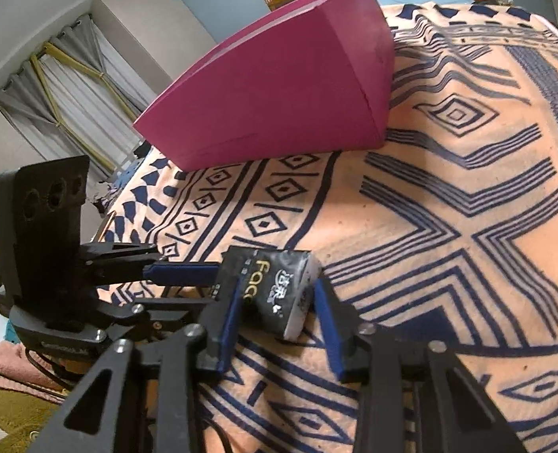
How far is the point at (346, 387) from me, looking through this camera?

Looks like 0.083 meters.

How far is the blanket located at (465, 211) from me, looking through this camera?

Looks like 0.092 meters.

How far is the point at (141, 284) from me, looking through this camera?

Looks like 0.211 meters.

